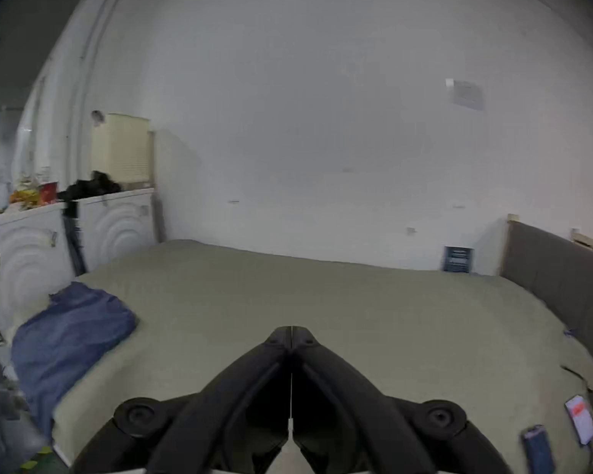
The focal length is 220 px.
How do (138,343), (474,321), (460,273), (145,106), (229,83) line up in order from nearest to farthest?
(138,343), (474,321), (460,273), (229,83), (145,106)

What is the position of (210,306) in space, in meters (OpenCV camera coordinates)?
(-0.268, 0.218, 0.618)

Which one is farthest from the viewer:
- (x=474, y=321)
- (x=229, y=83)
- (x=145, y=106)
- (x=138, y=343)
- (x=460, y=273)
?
(x=145, y=106)

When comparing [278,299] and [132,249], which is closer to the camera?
[278,299]

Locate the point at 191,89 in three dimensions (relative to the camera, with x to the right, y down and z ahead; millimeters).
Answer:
(-695, -973, 1109)

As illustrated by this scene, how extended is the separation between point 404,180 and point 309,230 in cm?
55.2

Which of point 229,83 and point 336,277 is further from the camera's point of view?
point 229,83

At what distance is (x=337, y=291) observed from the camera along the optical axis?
2.514ft

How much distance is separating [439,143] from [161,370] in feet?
4.471

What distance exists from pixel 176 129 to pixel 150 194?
1.553ft

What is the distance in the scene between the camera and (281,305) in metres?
0.664

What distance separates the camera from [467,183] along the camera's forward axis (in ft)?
2.866

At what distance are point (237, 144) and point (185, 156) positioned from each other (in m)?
0.403

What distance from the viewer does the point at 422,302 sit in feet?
2.196

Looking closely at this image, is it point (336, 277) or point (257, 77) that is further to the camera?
point (257, 77)

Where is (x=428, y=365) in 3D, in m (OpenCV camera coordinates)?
(0.306, 0.300, 0.386)

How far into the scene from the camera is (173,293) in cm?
66.7

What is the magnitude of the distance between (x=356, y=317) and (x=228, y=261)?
652 millimetres

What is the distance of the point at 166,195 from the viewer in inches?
52.78

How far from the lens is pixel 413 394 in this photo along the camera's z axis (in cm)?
32.0

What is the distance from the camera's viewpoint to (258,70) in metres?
0.989

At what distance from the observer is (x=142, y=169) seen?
3.852 ft

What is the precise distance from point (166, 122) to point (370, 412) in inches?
67.68
